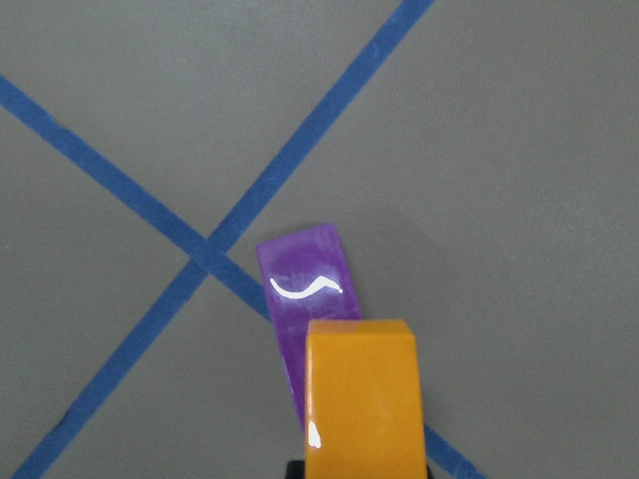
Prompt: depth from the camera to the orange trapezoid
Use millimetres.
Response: 129 mm.

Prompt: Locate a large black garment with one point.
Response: No large black garment in this image.

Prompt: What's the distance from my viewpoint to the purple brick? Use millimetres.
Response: 182 mm.

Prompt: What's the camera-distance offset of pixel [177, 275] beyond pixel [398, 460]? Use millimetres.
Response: 68 mm.

